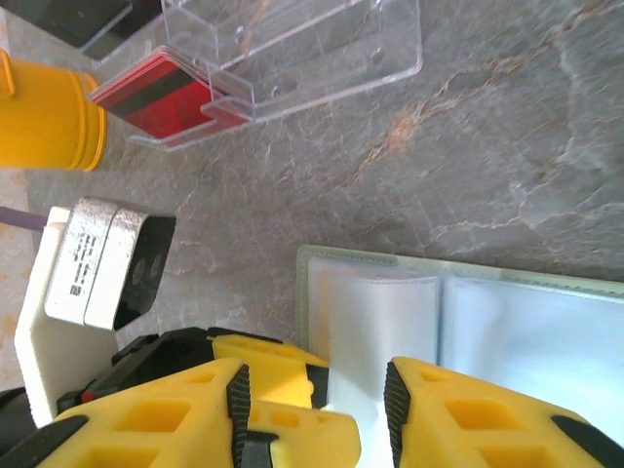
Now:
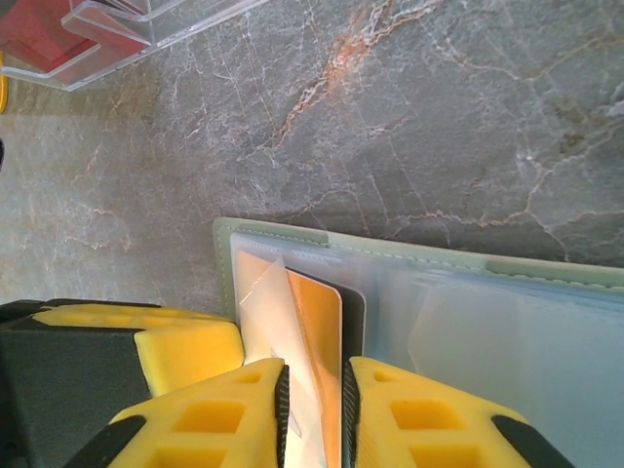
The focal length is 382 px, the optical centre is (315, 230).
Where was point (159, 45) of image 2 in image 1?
[257, 121]
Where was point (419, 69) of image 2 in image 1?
[449, 137]
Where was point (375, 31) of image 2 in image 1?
[420, 116]
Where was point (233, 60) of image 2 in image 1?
[318, 131]
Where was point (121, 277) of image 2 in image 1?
[202, 295]
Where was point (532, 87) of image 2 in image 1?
[516, 147]
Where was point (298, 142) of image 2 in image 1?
[367, 183]
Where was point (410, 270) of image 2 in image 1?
[449, 260]
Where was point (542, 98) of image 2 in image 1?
[522, 153]
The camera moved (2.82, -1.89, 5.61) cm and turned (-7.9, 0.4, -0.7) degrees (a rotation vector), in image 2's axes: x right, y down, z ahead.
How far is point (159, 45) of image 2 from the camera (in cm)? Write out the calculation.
Same point in image 1: (257, 121)
Lens distortion: small
With the camera's turn undone = (257, 121) rotated by (7.9, -0.4, 0.7) degrees = (253, 60)
Shift in x = 253 - 159 = 94 px
Pixels from centre = 253 - 315 = -62 px
Depth = (focal length * move right - pixels from centre * move ahead) / shift = (382 * 2.82 - (-62) * 5.61) / 94 = (1077.24 - (-347.82)) / 94 = 1425.06 / 94 = 15.2 cm
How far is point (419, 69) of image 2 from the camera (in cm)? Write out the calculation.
Same point in image 1: (449, 137)
Lens distortion: small
With the camera's turn undone = (449, 137) rotated by (7.9, -0.4, 0.7) degrees = (453, 81)
Shift in x = 453 - 419 = 34 px
Pixels from centre = 453 - 315 = 138 px
Depth = (focal length * move right - pixels from centre * move ahead) / shift = (382 * 2.82 - 138 * 5.61) / 34 = (1077.24 - 774.18) / 34 = 303.06 / 34 = 8.9 cm
